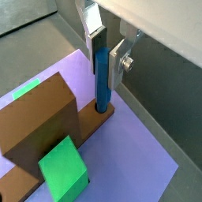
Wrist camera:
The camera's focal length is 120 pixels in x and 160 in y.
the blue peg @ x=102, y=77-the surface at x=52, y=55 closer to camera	the blue peg @ x=102, y=77
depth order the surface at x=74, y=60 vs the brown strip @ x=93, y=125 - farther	the surface at x=74, y=60
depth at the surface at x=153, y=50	0.220 meters
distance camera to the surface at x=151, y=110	0.252 meters
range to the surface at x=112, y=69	0.123 meters
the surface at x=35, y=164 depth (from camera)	0.114 meters
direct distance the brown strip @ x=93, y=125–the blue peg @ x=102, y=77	0.057 meters
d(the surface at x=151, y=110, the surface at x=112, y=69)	0.164 meters
